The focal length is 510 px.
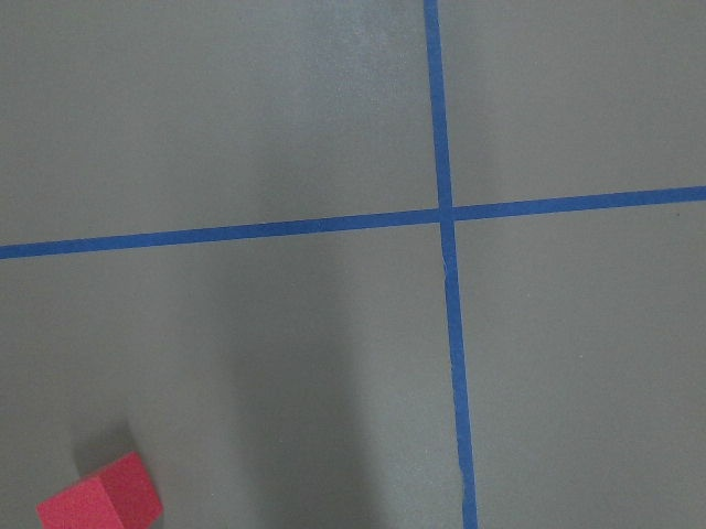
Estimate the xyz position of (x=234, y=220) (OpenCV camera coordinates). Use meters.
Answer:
(-0.089, -0.031, 0.381)

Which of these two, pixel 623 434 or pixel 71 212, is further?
pixel 71 212

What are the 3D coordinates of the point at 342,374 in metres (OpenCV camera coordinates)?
(-0.008, 0.082, 0.375)

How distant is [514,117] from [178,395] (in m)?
0.322

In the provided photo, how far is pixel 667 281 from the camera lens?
0.359 metres

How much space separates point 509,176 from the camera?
0.367 meters

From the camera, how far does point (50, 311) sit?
391 mm

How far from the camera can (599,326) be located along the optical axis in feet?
1.189

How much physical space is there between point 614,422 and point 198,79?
39.5cm

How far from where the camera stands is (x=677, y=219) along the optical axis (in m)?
0.359

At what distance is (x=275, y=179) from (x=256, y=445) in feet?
0.654

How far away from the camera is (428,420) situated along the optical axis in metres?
0.370

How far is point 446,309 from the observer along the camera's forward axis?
0.370m

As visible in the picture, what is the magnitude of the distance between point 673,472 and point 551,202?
21.0 centimetres

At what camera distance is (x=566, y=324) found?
364 millimetres

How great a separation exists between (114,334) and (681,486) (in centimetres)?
42.8

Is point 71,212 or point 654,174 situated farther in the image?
point 71,212

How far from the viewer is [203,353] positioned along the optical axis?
1.254 feet

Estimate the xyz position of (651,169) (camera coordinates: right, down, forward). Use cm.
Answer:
(21.1, -6.6, 36.0)

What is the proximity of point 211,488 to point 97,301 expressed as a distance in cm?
16.6
